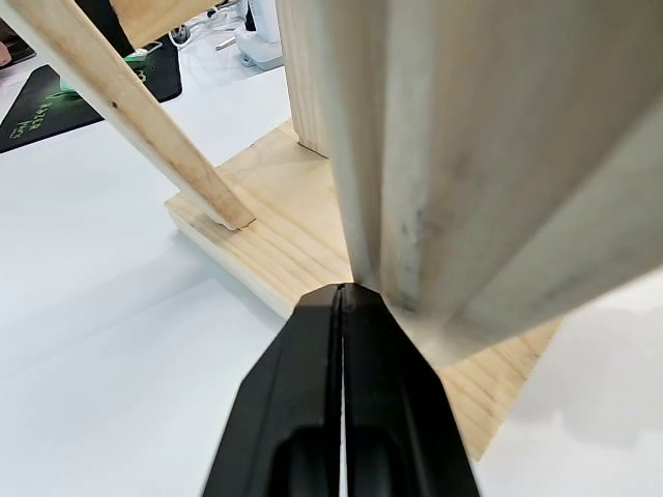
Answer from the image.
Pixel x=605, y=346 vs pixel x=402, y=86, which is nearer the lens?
pixel x=402, y=86
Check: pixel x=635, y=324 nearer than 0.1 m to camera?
Nope
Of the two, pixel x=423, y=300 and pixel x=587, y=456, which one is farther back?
pixel x=587, y=456
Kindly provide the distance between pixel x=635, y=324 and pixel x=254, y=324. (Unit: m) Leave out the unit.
0.207
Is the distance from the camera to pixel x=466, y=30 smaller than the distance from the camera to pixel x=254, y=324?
Yep
